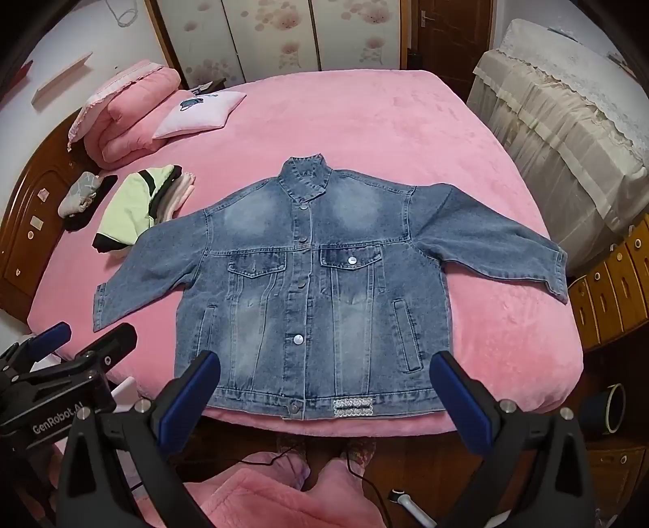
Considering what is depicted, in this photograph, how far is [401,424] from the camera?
0.367m

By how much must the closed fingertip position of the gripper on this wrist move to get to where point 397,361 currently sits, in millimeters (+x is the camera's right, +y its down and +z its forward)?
(115, 95, 243)

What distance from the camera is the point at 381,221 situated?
50.7 cm

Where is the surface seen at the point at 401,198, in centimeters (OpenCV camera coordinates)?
(17.2, -18.5, 52.6)

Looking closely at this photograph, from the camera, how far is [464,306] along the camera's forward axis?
41.7 centimetres

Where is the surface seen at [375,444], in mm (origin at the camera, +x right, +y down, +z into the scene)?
(179, 593, 737)

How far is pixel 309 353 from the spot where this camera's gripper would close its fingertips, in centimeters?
28.2

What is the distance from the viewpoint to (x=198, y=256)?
0.510m

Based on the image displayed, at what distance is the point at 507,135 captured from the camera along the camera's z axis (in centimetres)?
99.8

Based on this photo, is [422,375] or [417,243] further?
[417,243]

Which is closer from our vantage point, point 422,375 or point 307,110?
point 422,375

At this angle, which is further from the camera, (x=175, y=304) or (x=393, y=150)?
(x=393, y=150)

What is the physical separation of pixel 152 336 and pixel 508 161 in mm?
1133

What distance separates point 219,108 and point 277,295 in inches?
41.60

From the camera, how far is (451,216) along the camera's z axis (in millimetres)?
475

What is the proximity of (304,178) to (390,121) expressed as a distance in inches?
17.48

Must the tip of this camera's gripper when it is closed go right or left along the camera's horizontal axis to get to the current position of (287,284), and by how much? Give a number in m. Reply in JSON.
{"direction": "left", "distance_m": 0.072}

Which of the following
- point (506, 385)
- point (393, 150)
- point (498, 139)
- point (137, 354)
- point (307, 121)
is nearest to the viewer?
point (506, 385)

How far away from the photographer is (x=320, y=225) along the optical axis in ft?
1.673

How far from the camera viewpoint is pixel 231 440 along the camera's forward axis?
840 mm

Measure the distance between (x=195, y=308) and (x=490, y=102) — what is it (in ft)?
6.614

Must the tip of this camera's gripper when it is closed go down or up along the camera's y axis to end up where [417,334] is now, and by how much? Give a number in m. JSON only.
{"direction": "down", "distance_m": 0.055}

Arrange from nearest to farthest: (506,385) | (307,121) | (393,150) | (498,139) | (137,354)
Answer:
1. (506,385)
2. (137,354)
3. (393,150)
4. (307,121)
5. (498,139)

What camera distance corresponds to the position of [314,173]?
22.85 inches

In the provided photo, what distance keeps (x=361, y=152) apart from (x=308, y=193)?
24.3 cm

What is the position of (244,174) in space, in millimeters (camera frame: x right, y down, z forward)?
(-243, -315, 675)

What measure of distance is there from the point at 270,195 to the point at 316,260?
23.0 cm
